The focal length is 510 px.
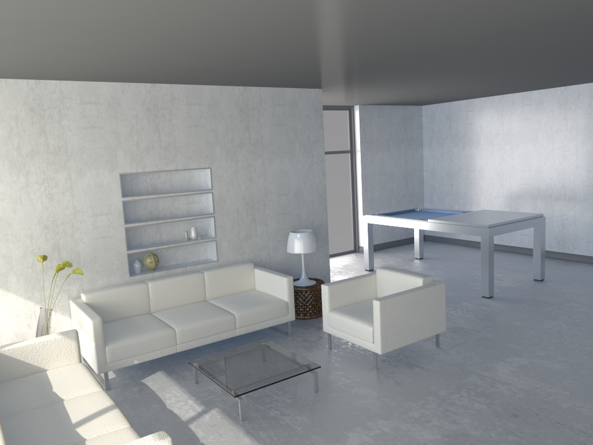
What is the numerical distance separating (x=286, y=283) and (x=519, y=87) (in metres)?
4.48

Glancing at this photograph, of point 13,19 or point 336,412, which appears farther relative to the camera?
point 336,412

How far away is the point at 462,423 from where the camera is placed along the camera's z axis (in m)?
3.30

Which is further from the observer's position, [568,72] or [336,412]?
[568,72]

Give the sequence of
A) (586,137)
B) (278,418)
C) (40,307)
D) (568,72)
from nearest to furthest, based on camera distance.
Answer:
(278,418)
(40,307)
(568,72)
(586,137)

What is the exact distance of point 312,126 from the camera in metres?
5.98

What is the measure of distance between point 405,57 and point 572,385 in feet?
9.18

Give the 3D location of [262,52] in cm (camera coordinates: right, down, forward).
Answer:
(-24, -121, 367)

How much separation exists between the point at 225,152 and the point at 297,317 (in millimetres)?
1919

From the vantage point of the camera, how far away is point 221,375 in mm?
3775

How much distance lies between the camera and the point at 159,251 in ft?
17.3

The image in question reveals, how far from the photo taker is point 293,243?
5484mm

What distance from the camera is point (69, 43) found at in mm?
3077

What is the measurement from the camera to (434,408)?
11.5 ft

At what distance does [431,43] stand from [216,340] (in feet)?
9.84

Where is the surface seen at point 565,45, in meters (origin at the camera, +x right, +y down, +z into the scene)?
(2.12, -1.39, 4.04)

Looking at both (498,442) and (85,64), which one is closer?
(498,442)

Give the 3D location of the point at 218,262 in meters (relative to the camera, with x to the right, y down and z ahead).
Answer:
(-0.82, 0.42, 5.43)

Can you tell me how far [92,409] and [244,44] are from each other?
2.43 meters

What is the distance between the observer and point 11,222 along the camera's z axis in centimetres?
430

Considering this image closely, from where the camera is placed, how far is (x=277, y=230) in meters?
5.82

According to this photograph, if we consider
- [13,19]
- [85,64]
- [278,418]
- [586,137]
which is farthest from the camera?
[586,137]

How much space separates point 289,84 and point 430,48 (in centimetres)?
192
